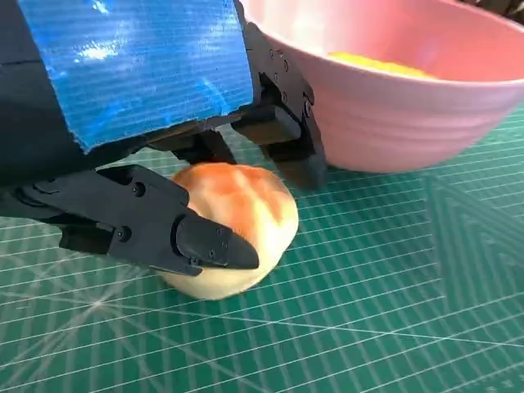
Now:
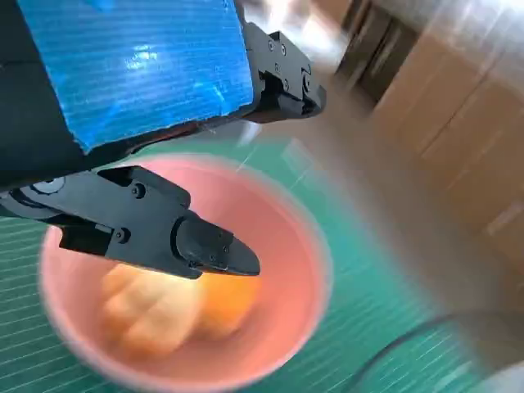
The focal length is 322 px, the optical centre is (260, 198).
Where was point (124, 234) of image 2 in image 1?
on the gripper
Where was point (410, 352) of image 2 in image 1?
out of view
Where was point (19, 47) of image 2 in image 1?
on the gripper
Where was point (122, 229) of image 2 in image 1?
on the gripper
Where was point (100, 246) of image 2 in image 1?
on the gripper
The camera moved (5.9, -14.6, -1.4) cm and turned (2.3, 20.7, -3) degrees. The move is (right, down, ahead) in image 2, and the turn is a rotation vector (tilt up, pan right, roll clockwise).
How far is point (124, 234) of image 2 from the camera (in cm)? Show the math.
Match in image 1: it moves with the camera, so can't triangulate
Depth: about 8.6 cm
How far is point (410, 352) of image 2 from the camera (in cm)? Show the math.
Match in image 1: out of view, so can't triangulate
Depth: about 36.4 cm
